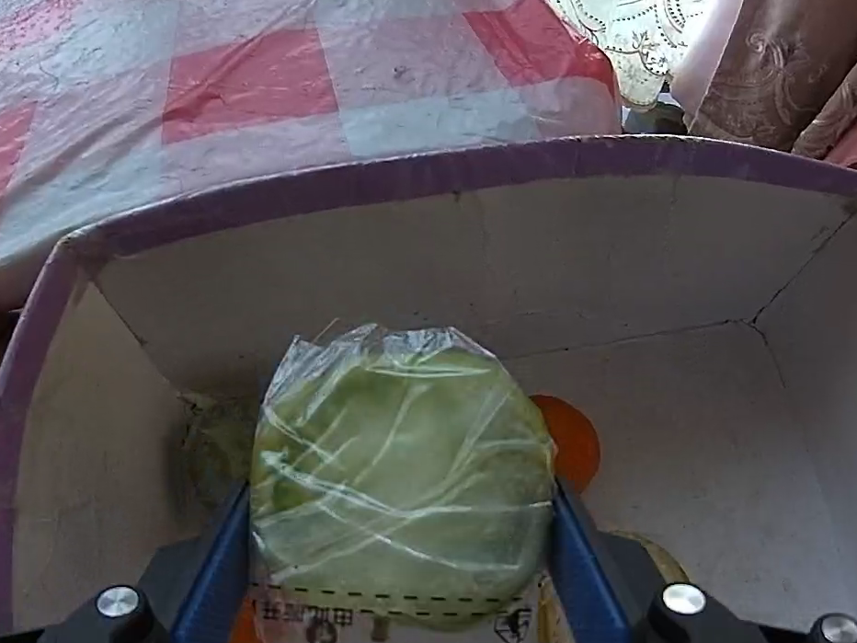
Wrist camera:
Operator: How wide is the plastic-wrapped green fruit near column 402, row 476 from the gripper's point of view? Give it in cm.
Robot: To grasp the plastic-wrapped green fruit near column 402, row 476, the gripper must open about 6 centimetres.
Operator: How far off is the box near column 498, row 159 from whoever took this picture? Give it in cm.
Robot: The box near column 498, row 159 appears at a camera distance of 15 centimetres.
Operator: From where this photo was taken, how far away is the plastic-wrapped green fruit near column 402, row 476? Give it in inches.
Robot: Along the camera's viewing axis, the plastic-wrapped green fruit near column 402, row 476 is 4 inches out.
